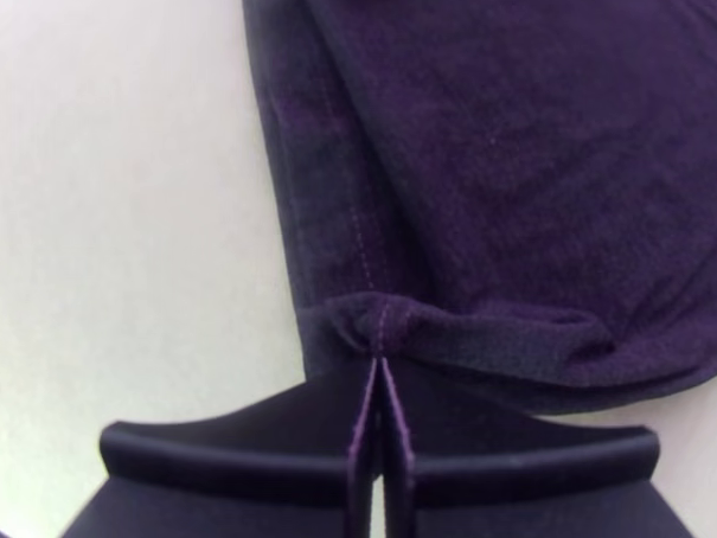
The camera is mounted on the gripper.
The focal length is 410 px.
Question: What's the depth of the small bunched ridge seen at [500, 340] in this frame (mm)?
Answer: About 127 millimetres.

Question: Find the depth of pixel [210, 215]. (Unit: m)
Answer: About 0.138 metres.

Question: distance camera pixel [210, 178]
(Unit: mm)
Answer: About 138 millimetres.

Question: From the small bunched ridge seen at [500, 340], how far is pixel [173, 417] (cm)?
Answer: About 12.1 centimetres.

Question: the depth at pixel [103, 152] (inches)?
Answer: About 5.4 inches.

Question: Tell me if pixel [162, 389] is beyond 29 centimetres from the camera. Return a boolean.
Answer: False

